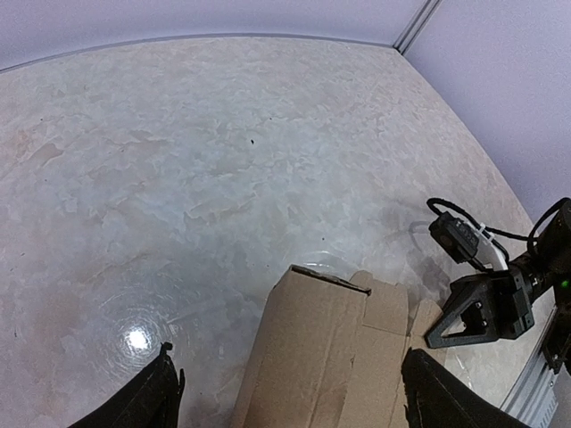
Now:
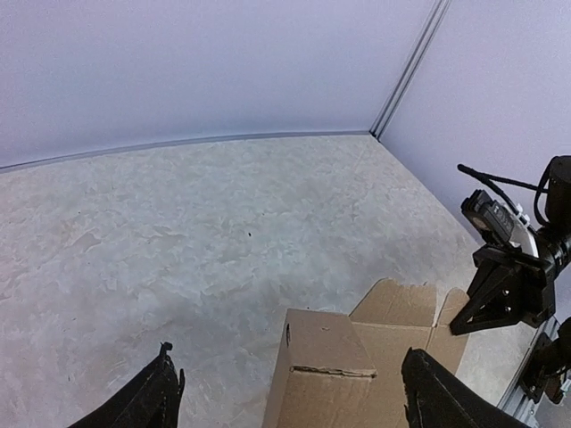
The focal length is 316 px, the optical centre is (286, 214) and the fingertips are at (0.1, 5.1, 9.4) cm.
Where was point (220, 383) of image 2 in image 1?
[205, 339]
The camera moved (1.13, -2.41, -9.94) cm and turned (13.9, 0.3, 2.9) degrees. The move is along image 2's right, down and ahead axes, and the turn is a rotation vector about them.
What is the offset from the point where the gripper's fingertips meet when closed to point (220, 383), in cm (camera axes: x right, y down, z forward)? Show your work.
Match in image 1: (205, 339)
Lens distortion: too large to triangulate
Depth: about 31.0 cm
Right of the camera: about -7.3 cm
Down from the camera: about 18.8 cm
Offset = (right, down, depth) - fingertips = (-7.3, 18.8, 31.0) - (0.1, 5.1, 9.4) = (-7.4, 13.7, 21.6) cm
Between the fingers? no
